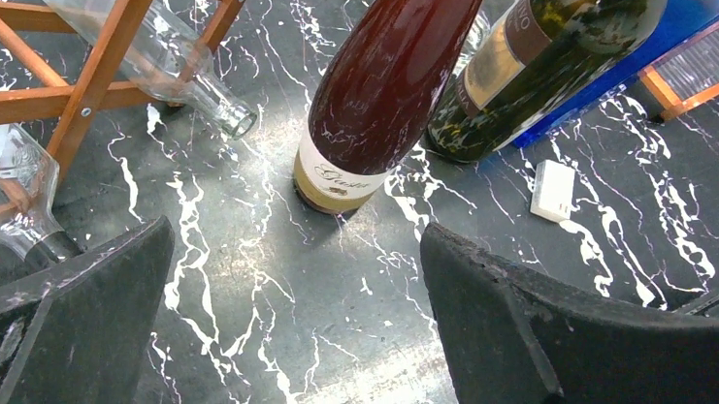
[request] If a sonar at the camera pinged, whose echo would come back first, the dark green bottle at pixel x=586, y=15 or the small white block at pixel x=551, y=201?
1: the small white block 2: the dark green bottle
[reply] 2
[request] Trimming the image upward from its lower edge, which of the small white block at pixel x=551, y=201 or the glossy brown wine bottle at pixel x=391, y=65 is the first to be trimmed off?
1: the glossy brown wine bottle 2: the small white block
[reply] 2
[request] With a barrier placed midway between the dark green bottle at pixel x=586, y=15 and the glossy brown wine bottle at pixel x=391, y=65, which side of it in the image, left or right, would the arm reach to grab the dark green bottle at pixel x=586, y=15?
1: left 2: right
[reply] 2
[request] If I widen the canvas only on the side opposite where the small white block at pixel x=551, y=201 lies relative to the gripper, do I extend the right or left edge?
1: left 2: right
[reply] 1
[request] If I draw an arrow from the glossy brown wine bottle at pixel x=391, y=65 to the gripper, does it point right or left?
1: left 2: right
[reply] 1
